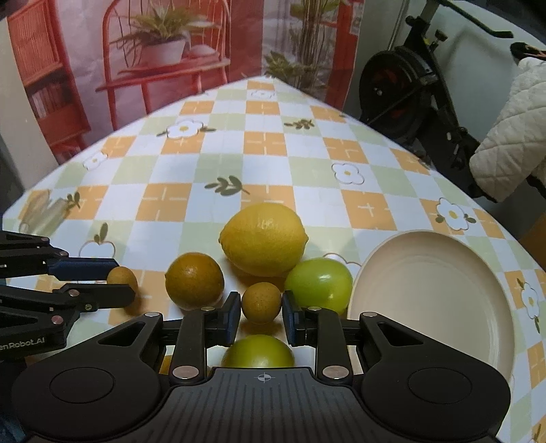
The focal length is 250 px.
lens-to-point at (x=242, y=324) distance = 188 millimetres.
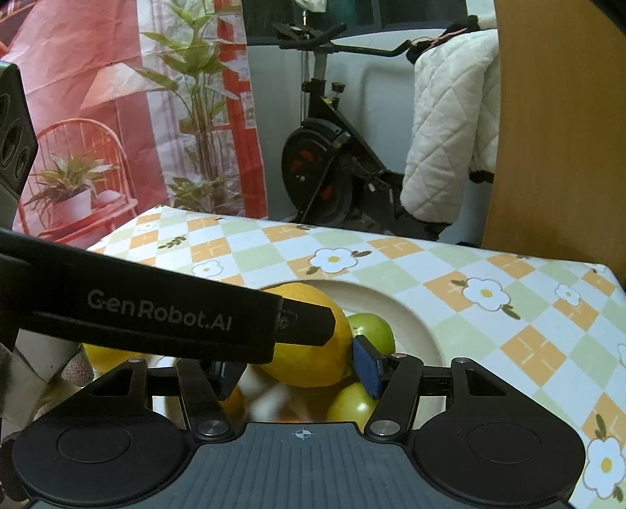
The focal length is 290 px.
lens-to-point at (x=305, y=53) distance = 1253 millimetres.
